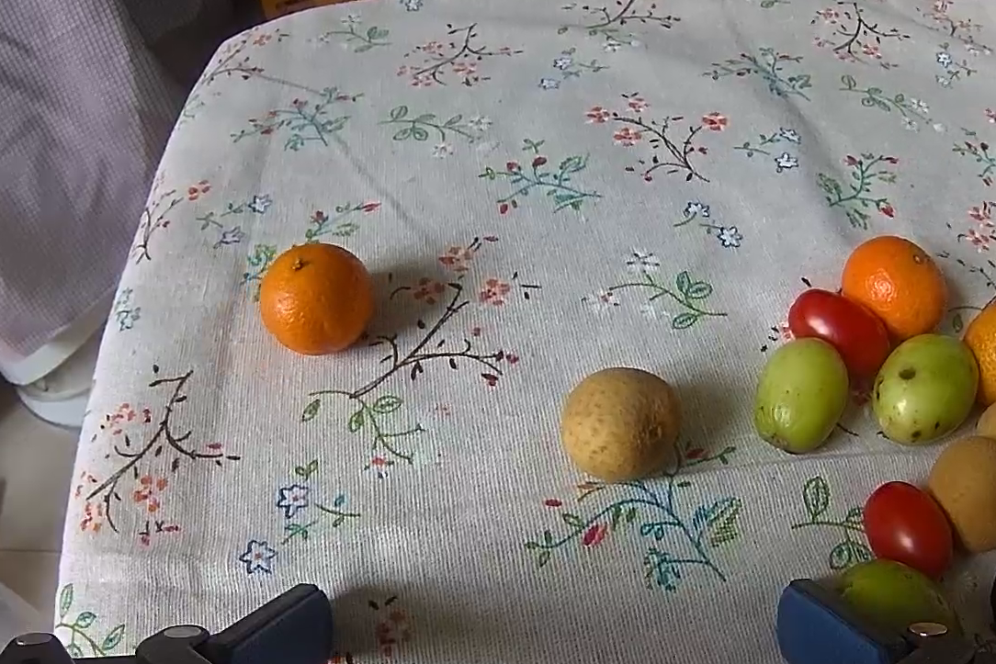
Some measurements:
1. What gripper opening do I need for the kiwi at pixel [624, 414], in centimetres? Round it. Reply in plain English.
To fit around the kiwi at pixel [624, 414], the fingers should spread 3 cm.
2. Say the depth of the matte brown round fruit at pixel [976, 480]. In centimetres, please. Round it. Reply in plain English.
The camera depth at the matte brown round fruit at pixel [976, 480] is 14 cm.
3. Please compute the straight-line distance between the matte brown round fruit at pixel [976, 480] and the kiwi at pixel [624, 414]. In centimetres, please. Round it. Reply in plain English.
Measured point to point, the matte brown round fruit at pixel [976, 480] and the kiwi at pixel [624, 414] are 9 cm apart.
